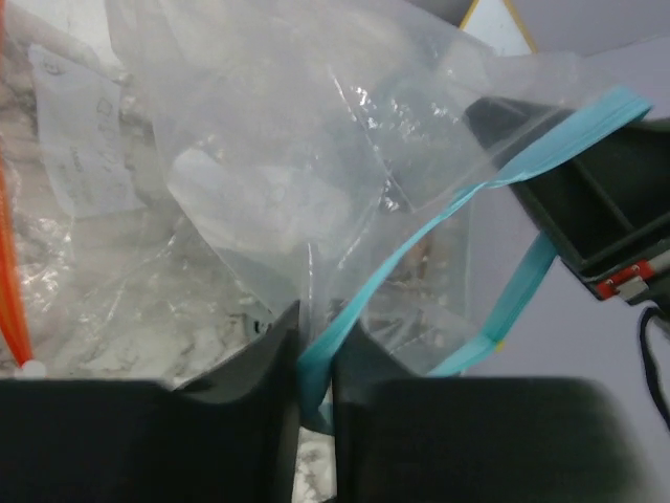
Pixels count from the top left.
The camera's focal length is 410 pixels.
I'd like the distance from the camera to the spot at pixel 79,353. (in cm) I'd say 30.7 cm.
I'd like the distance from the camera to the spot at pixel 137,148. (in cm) I'd say 34.3 cm.
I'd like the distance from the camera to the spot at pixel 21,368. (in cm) I'd say 26.1 cm.
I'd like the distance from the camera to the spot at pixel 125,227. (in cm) I'd say 33.5 cm.
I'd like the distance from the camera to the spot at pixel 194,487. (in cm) I'd say 4.4 cm.
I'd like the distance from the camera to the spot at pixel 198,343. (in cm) I'd say 38.5 cm.
